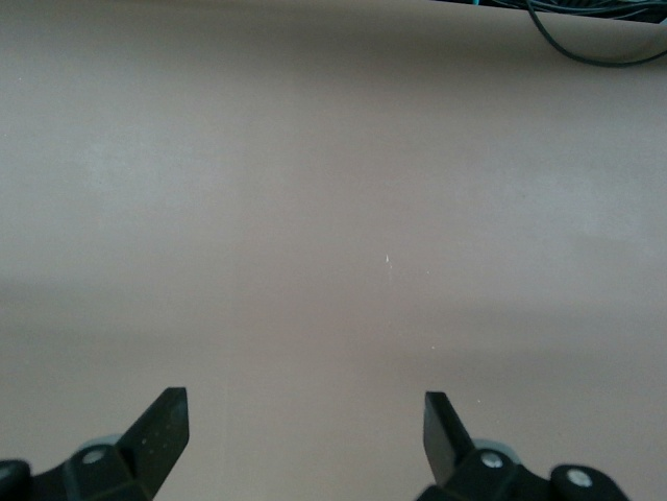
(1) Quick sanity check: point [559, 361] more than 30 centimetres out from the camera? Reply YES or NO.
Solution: YES
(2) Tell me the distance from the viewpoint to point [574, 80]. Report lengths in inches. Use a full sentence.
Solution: The range from the camera to point [574, 80] is 21.3 inches.
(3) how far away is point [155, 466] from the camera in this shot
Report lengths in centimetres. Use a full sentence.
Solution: The camera sees point [155, 466] at a depth of 12.3 centimetres.
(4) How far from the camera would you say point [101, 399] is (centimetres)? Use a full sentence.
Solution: Along the camera's viewing axis, point [101, 399] is 55.3 centimetres out.
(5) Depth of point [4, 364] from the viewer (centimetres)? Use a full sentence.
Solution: Point [4, 364] is at a depth of 54.7 centimetres.
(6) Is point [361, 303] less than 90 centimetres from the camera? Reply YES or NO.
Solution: YES
